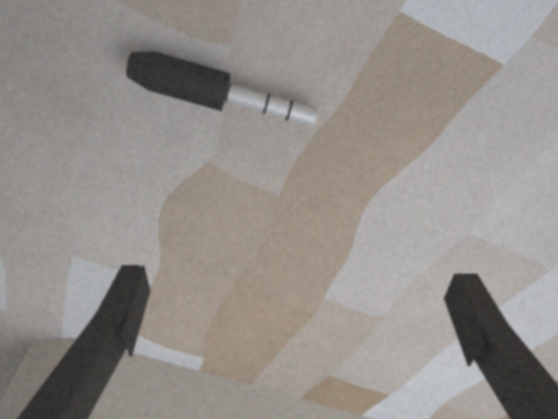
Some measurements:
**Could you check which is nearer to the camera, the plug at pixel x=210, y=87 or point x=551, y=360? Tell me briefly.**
The plug at pixel x=210, y=87 is nearer.

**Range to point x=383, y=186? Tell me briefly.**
Around 0.17 m.

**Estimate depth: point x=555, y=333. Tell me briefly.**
About 0.22 m.

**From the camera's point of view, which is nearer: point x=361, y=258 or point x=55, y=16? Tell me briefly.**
Point x=55, y=16 is the nearer one.

